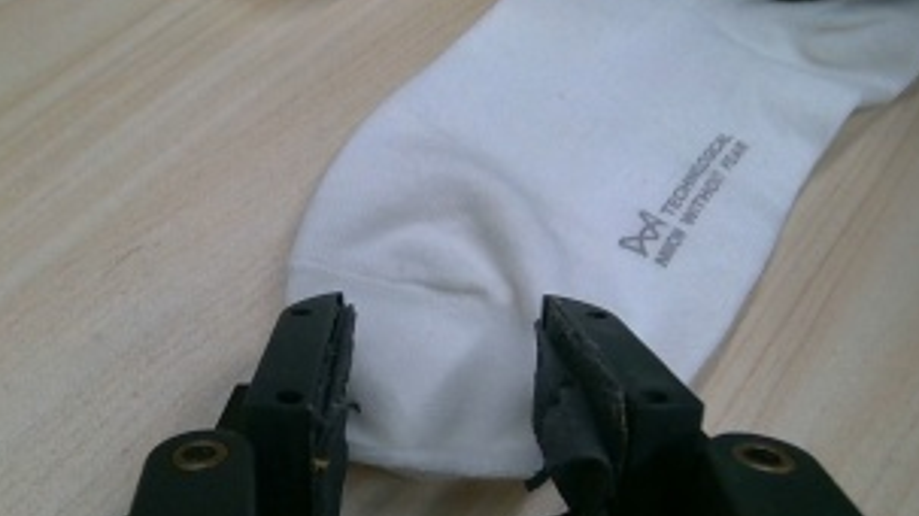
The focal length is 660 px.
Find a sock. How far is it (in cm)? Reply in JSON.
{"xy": [565, 183], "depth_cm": 12.8}
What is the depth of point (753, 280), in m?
0.133
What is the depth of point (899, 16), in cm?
16.9
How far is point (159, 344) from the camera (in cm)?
11.6
